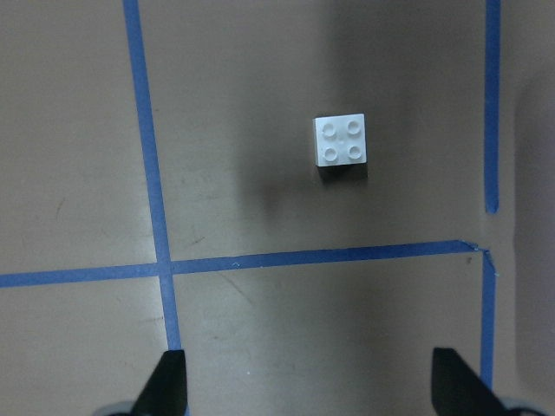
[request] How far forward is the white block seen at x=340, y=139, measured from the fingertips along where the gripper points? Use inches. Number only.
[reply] 4.4
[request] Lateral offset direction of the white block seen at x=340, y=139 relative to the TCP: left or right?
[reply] right
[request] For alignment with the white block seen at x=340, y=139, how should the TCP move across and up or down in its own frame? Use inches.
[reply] right 1.1, then up 3.6
